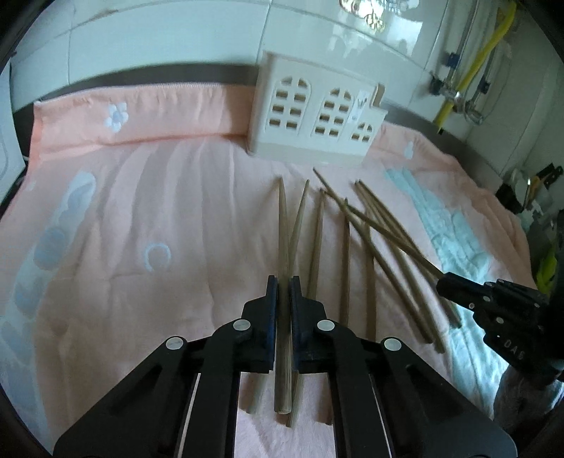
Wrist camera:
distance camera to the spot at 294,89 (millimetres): 219
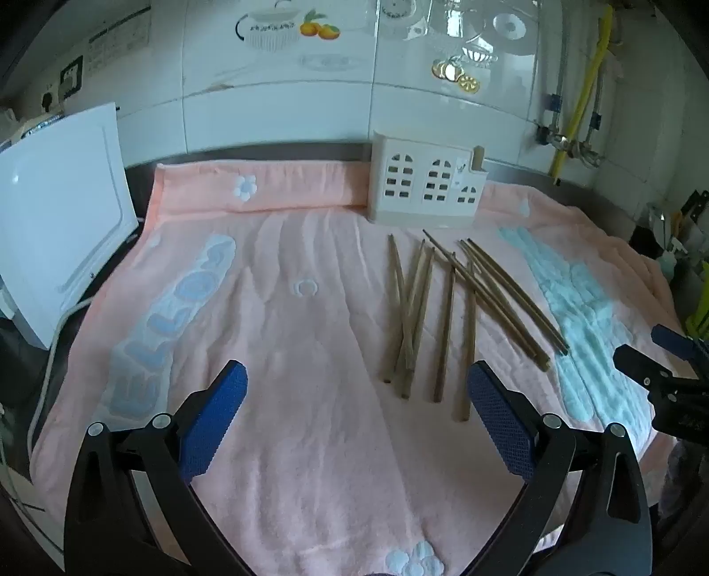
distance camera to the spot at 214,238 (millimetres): 369
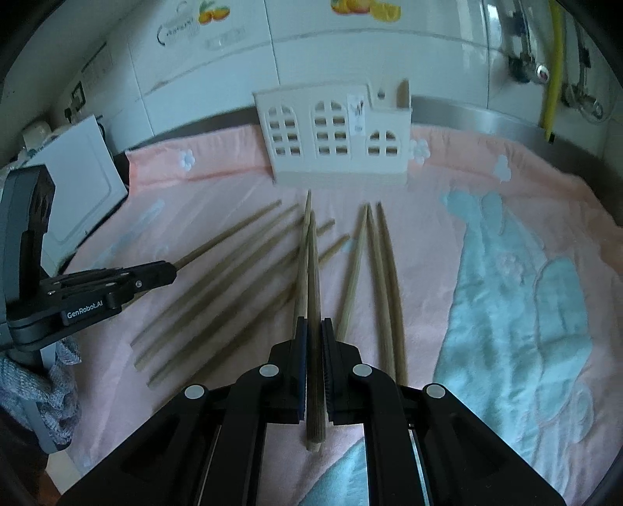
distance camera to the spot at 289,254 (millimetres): 230
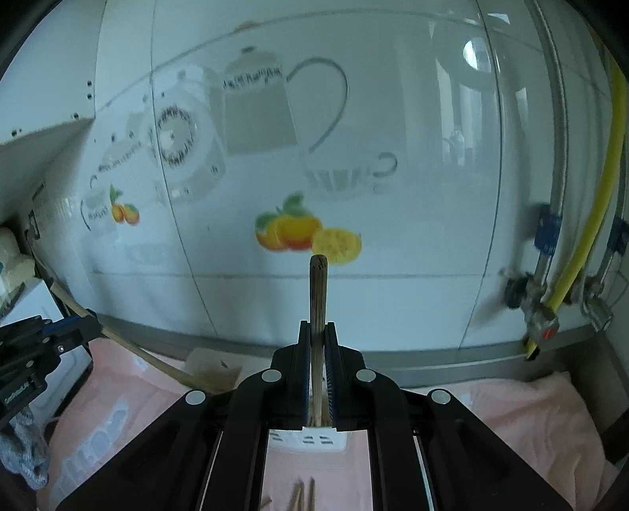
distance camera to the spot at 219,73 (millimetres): 163
